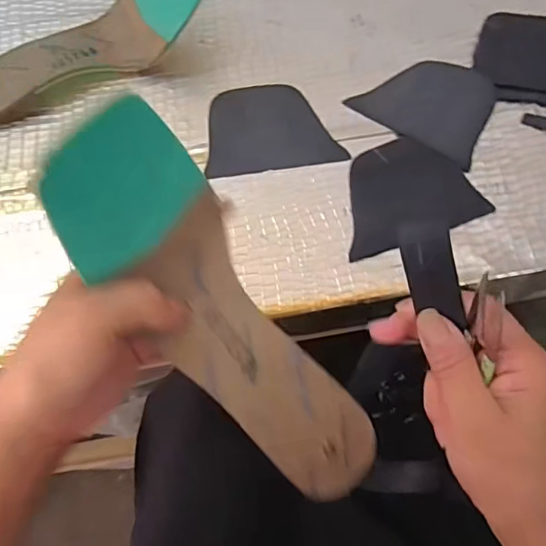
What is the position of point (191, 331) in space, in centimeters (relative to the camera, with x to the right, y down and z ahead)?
(-4.5, 3.2, 29.6)

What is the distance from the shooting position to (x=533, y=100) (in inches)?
18.21

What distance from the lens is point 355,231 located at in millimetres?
423

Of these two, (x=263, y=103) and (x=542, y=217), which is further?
(x=263, y=103)

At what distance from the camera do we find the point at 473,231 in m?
0.42

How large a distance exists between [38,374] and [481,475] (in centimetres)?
22.3

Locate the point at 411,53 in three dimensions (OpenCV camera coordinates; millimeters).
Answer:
(125, -197, 487)

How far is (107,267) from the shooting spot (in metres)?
0.27

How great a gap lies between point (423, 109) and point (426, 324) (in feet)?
0.80

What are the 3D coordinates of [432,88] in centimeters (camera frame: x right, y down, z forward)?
(13.9, -16.1, 47.3)

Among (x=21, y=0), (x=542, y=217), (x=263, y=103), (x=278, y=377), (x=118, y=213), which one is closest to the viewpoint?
(x=118, y=213)

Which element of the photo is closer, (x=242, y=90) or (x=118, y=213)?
(x=118, y=213)

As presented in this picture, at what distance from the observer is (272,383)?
29.2 centimetres

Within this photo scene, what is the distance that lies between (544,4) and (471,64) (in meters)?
0.11

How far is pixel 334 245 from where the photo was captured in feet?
1.38

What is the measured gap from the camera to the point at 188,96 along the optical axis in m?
0.47

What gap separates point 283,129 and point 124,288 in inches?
9.96

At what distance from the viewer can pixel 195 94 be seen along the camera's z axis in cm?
47.6

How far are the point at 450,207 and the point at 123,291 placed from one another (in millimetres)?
279

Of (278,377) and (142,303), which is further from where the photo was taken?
(278,377)

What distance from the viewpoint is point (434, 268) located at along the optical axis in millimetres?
274

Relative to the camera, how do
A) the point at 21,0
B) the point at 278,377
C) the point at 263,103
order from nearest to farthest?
the point at 278,377 < the point at 263,103 < the point at 21,0

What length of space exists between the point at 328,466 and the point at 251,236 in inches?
7.40
